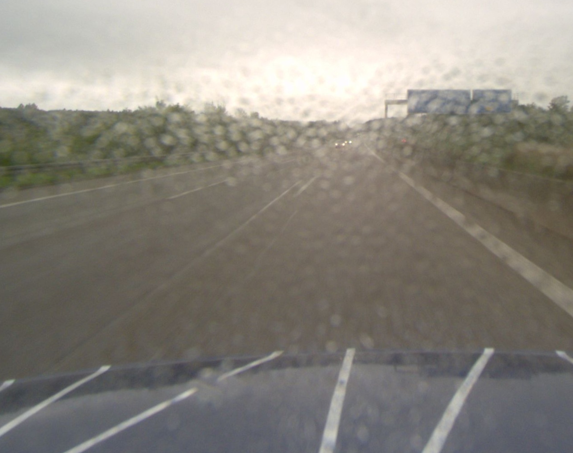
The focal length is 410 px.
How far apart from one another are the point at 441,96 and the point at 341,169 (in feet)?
134

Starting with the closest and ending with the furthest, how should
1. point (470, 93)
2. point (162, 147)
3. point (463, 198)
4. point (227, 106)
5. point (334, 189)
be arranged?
point (463, 198)
point (334, 189)
point (162, 147)
point (470, 93)
point (227, 106)

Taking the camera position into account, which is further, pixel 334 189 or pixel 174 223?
pixel 334 189

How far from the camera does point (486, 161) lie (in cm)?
1123

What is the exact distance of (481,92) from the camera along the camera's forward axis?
53284 millimetres

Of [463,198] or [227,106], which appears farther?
[227,106]

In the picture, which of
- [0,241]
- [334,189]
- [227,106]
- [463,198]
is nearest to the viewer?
[0,241]

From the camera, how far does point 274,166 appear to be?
26.0m

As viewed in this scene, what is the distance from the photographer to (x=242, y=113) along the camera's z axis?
70042mm

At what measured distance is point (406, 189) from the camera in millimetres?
12890

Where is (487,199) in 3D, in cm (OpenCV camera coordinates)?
(475, -59, 904)

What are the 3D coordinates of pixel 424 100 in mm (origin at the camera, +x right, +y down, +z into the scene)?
(20317, -18058, 55033)

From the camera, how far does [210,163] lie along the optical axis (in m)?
32.5

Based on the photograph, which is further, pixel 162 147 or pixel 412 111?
pixel 412 111

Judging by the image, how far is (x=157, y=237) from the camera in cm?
803

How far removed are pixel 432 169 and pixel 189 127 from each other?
32.3 m

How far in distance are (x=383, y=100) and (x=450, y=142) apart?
1736 inches

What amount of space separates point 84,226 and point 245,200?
13.7ft

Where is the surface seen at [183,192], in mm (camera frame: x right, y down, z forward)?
(-3337, -1261, 14718)

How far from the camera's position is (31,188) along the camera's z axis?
17.2 meters

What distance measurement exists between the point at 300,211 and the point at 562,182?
5622 mm

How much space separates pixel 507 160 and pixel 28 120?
33622mm

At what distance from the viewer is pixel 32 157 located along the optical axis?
78.7 feet
